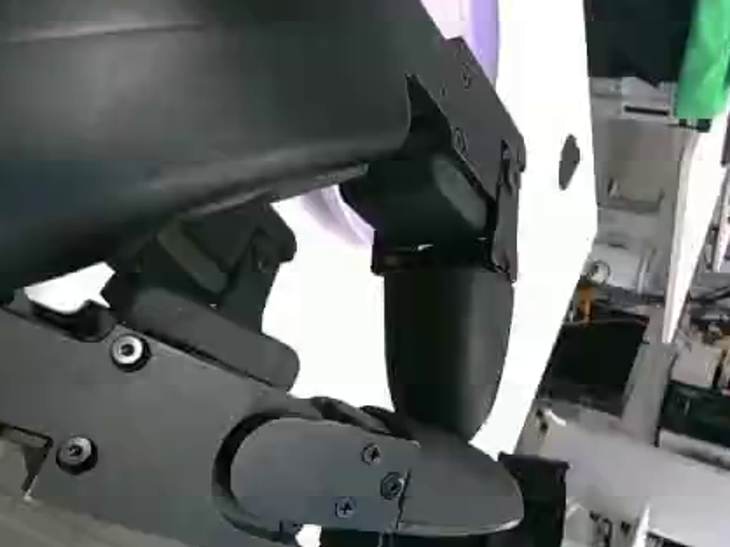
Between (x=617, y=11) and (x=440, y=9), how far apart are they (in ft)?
2.360

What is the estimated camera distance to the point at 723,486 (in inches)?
103.57

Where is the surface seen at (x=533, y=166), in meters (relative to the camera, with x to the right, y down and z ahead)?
(0.158, -0.100, 0.644)

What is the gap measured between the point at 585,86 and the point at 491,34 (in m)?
0.352

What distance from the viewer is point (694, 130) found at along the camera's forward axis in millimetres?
1146

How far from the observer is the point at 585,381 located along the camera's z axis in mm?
2656

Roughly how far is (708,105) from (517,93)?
627 millimetres

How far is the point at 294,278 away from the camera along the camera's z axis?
1.142 feet

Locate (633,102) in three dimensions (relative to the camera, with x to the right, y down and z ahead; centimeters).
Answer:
(44.2, -28.4, 112.8)

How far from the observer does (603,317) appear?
2.803 m

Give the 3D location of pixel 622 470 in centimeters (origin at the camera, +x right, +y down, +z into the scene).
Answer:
(111.8, 86.0, 285.4)

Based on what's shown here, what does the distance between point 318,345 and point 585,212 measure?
59.0cm

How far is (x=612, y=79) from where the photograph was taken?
43.80 inches

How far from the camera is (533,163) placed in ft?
2.106

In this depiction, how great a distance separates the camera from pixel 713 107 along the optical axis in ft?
3.435

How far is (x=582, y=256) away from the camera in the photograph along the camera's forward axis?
0.900 m
